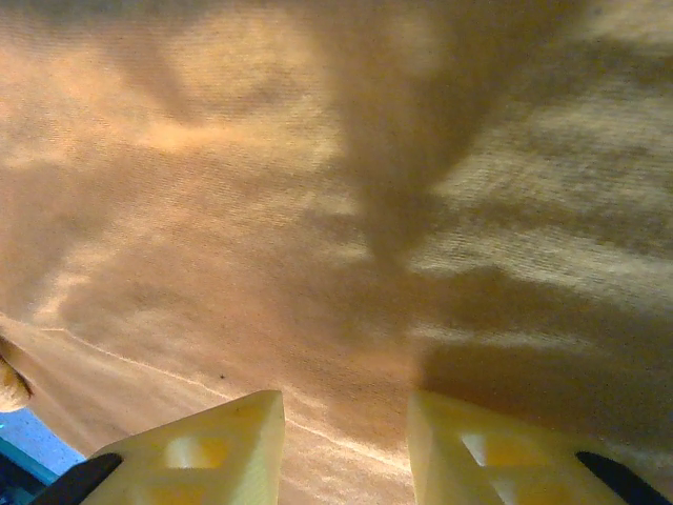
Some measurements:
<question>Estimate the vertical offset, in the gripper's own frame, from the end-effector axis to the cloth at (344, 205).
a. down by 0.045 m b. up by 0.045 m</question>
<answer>b. up by 0.045 m</answer>
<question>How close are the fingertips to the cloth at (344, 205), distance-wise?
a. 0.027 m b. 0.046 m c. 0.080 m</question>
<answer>b. 0.046 m</answer>
